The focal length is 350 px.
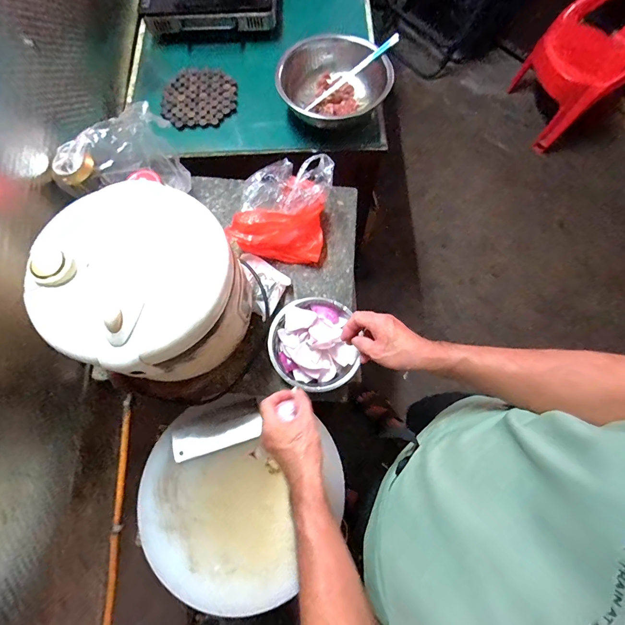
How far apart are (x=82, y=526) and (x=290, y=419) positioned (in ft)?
1.497

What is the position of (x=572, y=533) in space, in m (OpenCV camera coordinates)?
(0.157, 0.133, 0.213)

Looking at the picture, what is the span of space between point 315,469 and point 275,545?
0.953 ft

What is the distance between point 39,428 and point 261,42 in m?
0.952

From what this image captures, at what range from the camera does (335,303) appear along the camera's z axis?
2.076ft

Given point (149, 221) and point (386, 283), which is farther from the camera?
point (386, 283)

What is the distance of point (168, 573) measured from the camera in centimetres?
58.9

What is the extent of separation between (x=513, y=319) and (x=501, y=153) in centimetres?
100.0

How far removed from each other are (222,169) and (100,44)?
371mm

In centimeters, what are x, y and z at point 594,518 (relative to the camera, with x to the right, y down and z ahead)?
(16.6, 12.1, 20.7)

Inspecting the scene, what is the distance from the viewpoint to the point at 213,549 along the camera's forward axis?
0.616 meters

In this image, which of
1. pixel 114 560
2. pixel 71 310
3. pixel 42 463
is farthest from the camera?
pixel 114 560

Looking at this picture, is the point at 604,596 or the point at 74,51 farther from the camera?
the point at 74,51

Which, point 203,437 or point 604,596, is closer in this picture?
point 604,596

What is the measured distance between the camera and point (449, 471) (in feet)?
1.185

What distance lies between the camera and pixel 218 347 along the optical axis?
0.542m

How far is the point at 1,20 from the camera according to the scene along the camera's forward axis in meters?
0.505

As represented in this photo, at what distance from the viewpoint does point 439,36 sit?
2.160 meters

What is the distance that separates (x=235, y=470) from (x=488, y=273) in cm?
144.1

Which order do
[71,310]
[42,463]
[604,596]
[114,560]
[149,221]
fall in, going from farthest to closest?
[114,560], [42,463], [149,221], [71,310], [604,596]

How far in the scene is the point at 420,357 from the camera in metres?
0.465

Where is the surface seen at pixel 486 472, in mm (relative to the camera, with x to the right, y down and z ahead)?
(157, 145, 320)

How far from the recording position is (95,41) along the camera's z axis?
773 mm
